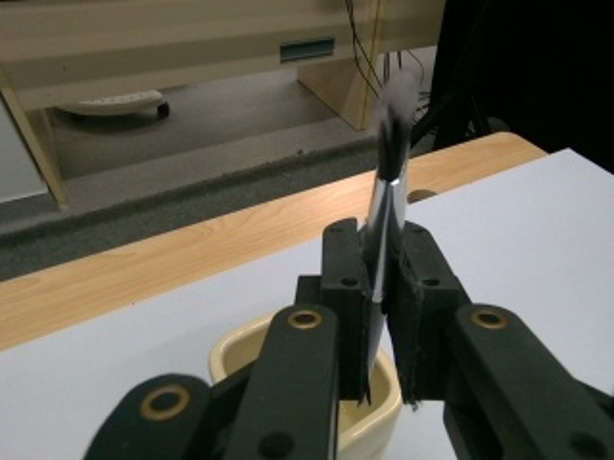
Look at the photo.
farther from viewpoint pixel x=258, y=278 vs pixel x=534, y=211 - Pixel x=534, y=211.
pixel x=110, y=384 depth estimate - 12 inches.
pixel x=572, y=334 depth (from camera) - 14 inches.
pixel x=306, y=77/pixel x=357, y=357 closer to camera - Pixel x=357, y=357.
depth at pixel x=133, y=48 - 47 inches.
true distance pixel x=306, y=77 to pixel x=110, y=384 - 75 inches.
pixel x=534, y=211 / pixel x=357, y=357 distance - 18 inches.
